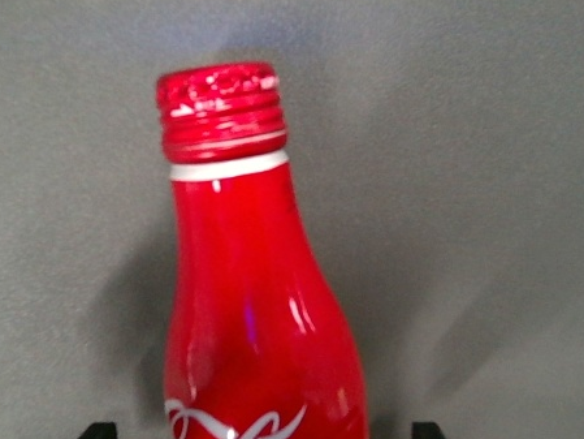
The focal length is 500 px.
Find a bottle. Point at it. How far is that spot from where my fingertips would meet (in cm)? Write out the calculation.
Where the fingertips would meet: pixel (259, 432), depth ≈ 15.5 cm
Bottle: pixel (254, 339), depth ≈ 10.8 cm
Forward = object depth − fingertip depth = 10.8 − 15.5 = -4.7 cm
Right of the fingertips ≈ 0.2 cm
Down from the fingertips ≈ -3.6 cm
Total distance = √(forward² + right² + down²) = √((-4.7)² + 0.2² + (-3.6)²) = 5.9 cm
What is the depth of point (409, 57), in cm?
13.5
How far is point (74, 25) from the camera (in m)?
0.12
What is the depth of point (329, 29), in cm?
13.0
